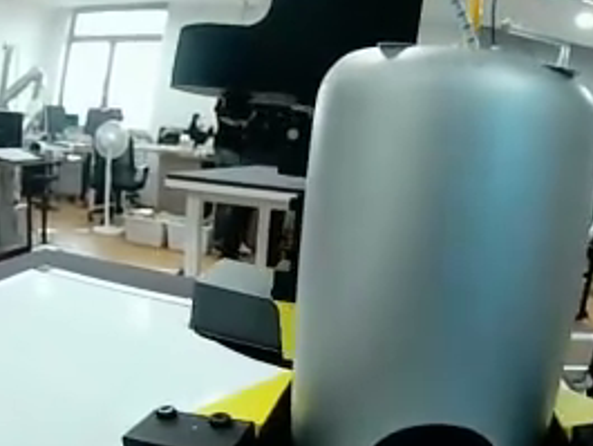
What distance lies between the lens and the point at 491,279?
0.220 ft

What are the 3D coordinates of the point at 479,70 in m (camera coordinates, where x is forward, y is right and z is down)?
(0.065, 0.027, -0.023)

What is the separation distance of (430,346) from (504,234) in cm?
2.1

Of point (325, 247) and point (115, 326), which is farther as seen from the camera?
point (115, 326)

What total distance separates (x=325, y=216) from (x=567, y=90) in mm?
46

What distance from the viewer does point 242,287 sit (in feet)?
0.726

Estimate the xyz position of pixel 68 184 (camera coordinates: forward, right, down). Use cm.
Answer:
(541.9, -289.0, -44.1)

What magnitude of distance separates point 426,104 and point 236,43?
143mm

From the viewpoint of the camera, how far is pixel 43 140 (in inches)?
132.16

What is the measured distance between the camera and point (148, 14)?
17.398 ft

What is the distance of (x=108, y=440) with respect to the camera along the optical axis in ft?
0.803

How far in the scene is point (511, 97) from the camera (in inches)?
2.52

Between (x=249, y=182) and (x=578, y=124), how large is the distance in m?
1.613

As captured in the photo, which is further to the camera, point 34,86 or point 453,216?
point 34,86

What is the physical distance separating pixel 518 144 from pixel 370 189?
0.078 ft

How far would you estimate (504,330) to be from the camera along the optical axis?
0.224 feet

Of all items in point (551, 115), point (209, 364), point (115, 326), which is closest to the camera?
point (551, 115)

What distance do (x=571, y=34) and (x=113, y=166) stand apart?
4.796m

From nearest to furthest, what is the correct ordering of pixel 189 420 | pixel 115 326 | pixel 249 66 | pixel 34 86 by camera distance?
pixel 189 420 < pixel 249 66 < pixel 115 326 < pixel 34 86

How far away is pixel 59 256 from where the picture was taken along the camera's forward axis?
23.54 inches

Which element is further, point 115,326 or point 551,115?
point 115,326

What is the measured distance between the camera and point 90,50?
5.560 meters

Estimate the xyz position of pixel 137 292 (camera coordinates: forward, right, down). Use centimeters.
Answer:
(50.0, -17.8, 7.5)
